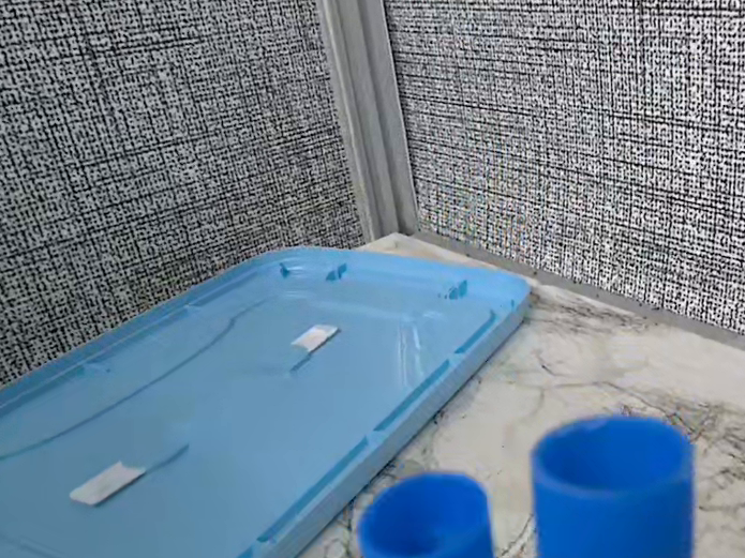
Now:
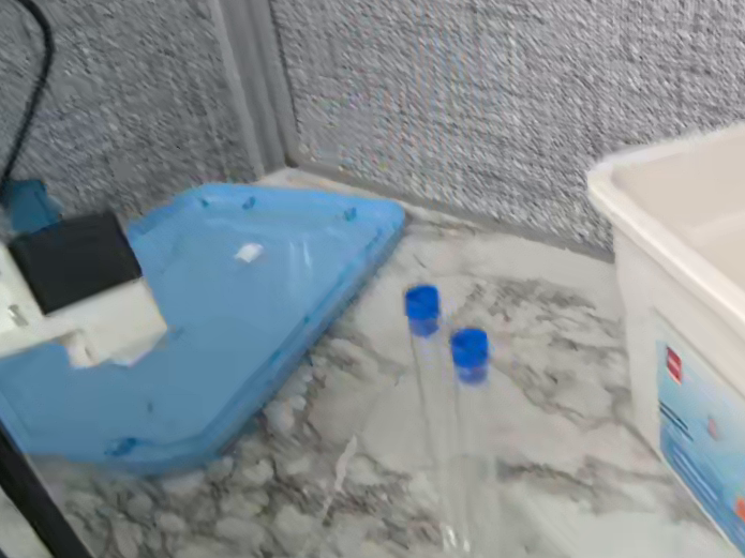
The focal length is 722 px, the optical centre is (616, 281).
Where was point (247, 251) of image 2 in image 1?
[313, 334]
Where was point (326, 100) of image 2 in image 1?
[449, 150]
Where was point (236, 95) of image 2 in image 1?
[348, 145]
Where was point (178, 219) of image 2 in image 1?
[248, 289]
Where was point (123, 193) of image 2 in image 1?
[199, 256]
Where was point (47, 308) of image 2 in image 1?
moved
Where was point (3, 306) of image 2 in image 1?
moved
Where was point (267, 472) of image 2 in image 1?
out of view
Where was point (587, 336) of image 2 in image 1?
out of view
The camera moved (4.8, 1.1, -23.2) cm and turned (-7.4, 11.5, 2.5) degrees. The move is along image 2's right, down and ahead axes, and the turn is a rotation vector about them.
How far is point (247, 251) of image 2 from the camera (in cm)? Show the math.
Same point in image 1: (313, 334)
Lens distortion: small
Without the rotation = (313, 334) rotated by (7.4, -11.5, -2.5) degrees = (126, 259)
Parallax in x = 126 - 247 = -121 px
Pixels from centre = 126 - 616 = -490 px
Depth = (focal length × move right - pixels from centre × move ahead) / parallax = (722 × 4.8 - (-490) × (-23.2)) / (-121) = (3465.6 - 11368) / (-121) = -7902.4 / (-121) = 65.3 cm
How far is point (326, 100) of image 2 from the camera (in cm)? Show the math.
Same point in image 1: (449, 150)
Lens distortion: small, but non-square pixels can throw off triangulation
Depth by eye ≈ 81.1 cm
